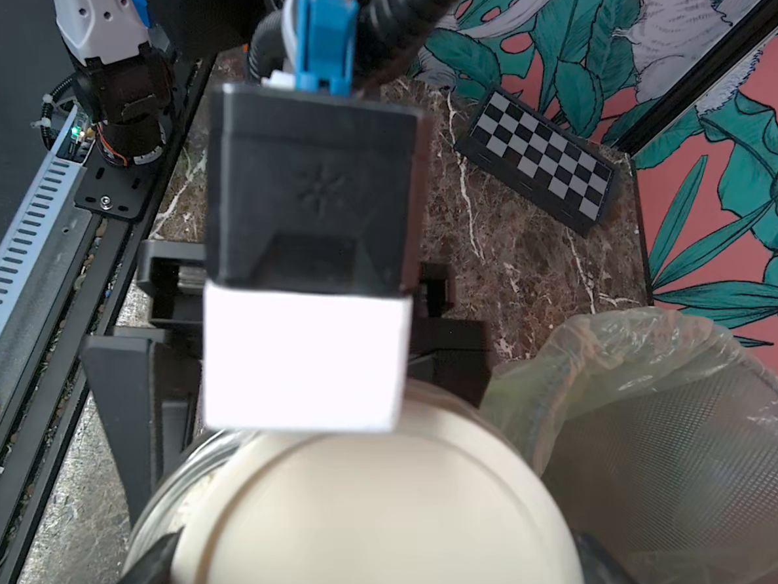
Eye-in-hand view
Input: I need the distance between the fingertips and the beige lid.
Output: That's about 0.6 in.
